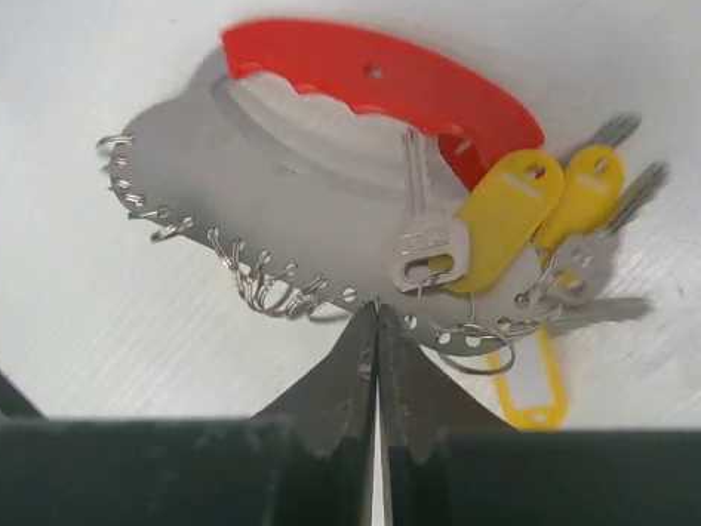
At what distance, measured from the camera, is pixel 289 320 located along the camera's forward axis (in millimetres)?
220

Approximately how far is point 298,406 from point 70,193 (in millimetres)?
195

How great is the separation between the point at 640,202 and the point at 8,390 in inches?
10.79

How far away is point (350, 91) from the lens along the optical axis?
0.616 feet

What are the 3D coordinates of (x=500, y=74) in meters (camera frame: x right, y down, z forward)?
(0.050, -0.063, 0.189)

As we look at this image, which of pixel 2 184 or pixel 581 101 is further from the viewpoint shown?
pixel 2 184

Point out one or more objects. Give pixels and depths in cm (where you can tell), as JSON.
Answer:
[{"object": "red curved band", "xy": [381, 82]}, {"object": "silver key", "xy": [426, 239], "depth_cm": 14.8}, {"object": "yellow tag", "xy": [529, 380], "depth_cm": 20.3}]

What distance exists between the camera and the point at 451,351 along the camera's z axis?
0.157m

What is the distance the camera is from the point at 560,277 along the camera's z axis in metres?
0.160

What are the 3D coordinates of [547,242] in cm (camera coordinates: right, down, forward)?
(5.6, -0.6, 16.1)

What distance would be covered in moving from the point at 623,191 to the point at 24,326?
248 mm

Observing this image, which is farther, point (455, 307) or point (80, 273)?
point (80, 273)

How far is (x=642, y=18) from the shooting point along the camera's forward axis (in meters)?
0.175

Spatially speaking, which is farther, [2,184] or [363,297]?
[2,184]

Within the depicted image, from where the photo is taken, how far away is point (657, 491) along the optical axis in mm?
31

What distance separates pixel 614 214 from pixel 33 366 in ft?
0.806

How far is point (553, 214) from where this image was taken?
0.160 meters

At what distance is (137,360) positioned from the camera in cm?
24.6
